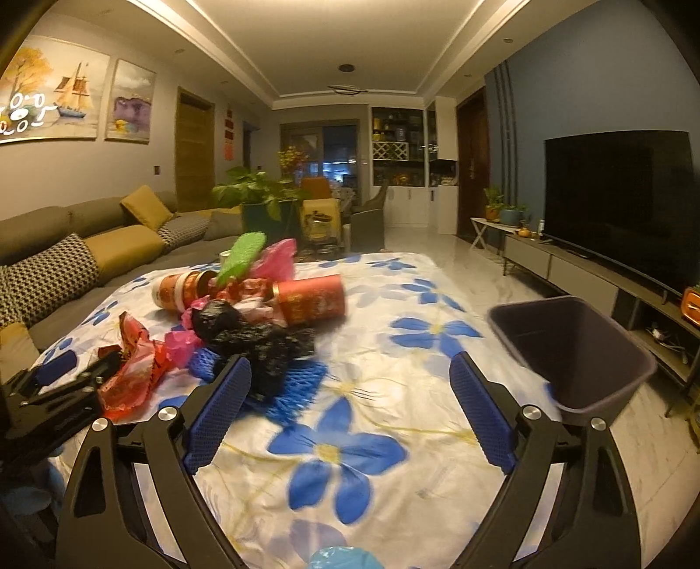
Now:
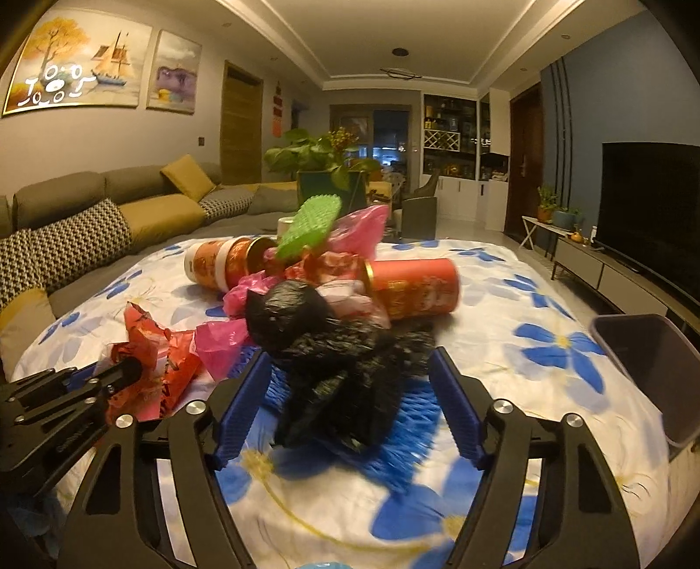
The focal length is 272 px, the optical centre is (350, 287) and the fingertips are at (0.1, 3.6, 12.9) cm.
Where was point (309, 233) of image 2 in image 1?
[234, 267]
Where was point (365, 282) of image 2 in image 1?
[272, 297]
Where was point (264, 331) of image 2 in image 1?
[200, 330]
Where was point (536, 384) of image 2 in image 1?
[395, 360]
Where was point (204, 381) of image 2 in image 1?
[172, 372]
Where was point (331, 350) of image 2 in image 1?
[238, 338]
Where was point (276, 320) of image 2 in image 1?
[206, 323]
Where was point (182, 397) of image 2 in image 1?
[157, 385]
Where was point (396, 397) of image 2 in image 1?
[282, 367]
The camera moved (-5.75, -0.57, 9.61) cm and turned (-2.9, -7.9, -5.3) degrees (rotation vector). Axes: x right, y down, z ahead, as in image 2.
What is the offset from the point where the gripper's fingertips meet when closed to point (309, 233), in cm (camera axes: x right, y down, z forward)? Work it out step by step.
In image 1: (234, 267)
Lens distortion: too large to triangulate
Depth by eye ~ 22.9 cm
Right of the camera ~ -3.6 cm
Down from the camera ~ -4.6 cm
From the fingertips = (right, down, depth) - fingertips = (-3.6, -4.6, 22.9) - (0.1, 3.6, 12.9) = (-3.7, -8.2, 10.0) cm
Between the fingers? no
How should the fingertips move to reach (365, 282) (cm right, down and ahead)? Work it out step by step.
In image 1: (272, 297)
Lens distortion: small
Without the rotation = (272, 297) rotated by (2.9, 7.9, 5.3) degrees = (311, 278)
Disparity in x = 311 - 365 = -54 px
Pixels from centre = 311 - 350 = -39 px
Depth = (focal length * move right - pixels from centre * move ahead) / disparity = (272 * (-5.75) - (-39) * 9.61) / (-54) = (-1564 - (-374.79)) / (-54) = -1189.21 / (-54) = 22.0 cm
Right of the camera = (x - centre x) * depth / focal length = (365 - 350) * 22.0 / 272 = 1.2 cm
Down from the camera = (y - centre y) * depth / focal length = (282 - 287) * 22.0 / 272 = -0.4 cm
From the fingertips = (right, down, depth) - fingertips = (1.2, -0.4, 22.0) - (0.1, 3.6, 12.9) = (1.1, -4.0, 9.1) cm
Between the fingers? no
